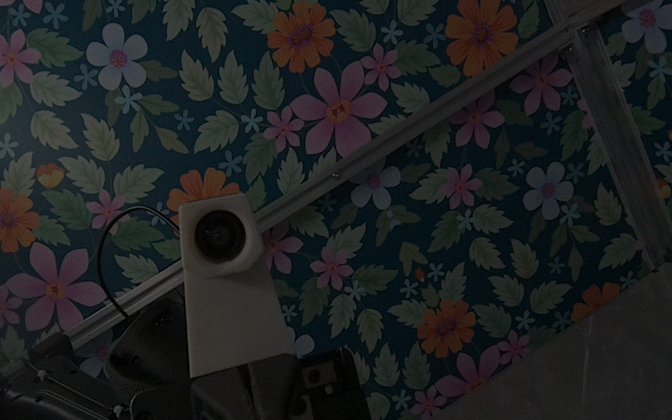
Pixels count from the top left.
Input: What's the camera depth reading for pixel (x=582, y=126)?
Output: 0.80 meters
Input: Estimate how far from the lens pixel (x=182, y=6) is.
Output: 0.67 meters
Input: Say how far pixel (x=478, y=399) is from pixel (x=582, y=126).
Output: 0.46 meters
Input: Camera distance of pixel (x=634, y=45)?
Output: 0.71 meters
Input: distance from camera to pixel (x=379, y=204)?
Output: 0.74 meters
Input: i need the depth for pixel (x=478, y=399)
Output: 0.67 meters
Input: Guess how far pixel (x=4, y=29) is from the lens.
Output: 0.63 meters
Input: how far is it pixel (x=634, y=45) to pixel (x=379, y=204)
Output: 0.41 meters
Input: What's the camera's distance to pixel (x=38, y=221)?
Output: 0.64 meters
